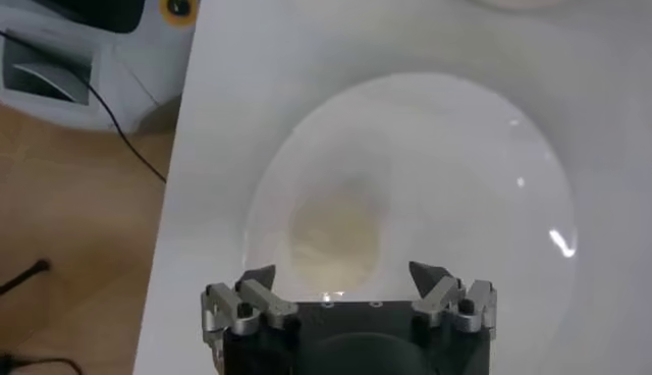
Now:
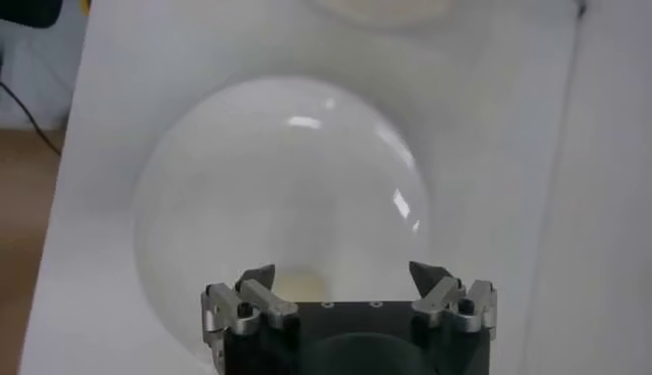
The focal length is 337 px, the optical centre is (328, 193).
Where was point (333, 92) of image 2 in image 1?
[468, 85]
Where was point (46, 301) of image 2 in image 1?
[154, 321]
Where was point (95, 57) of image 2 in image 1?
[202, 54]
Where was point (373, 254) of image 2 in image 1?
[503, 276]
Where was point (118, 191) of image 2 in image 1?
[225, 202]
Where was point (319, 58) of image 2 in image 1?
[444, 46]
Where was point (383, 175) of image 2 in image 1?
[519, 184]
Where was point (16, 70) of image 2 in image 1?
[102, 74]
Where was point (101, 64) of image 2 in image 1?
[208, 62]
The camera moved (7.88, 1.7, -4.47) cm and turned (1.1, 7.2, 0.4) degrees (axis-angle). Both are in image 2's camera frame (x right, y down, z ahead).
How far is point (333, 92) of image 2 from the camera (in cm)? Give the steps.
Same point in image 1: (468, 85)
Lens distortion: small
Corrected for the turn = (468, 85) rotated by (-1.1, -7.2, -0.4) degrees = (419, 96)
Shift in x = 419 − 333 = 86 px
Pixels from centre = 419 − 328 = 91 px
Depth = (focal length × move right − pixels from centre × move ahead) / shift = (337 × 7.88 − 91 × (-4.47)) / 86 = (2655.56 − (-406.77)) / 86 = 3062.33 / 86 = 35.6 cm
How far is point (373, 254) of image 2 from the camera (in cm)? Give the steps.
Same point in image 1: (503, 276)
Lens distortion: small
Corrected for the turn = (503, 276) rotated by (-1.1, -7.2, -0.4) degrees = (454, 277)
Shift in x = 454 − 373 = 81 px
Pixels from centre = 454 − 328 = 126 px
Depth = (focal length × move right − pixels from centre × move ahead) / shift = (337 × 7.88 − 126 × (-4.47)) / 81 = (2655.56 − (-563.22)) / 81 = 3218.78 / 81 = 39.7 cm
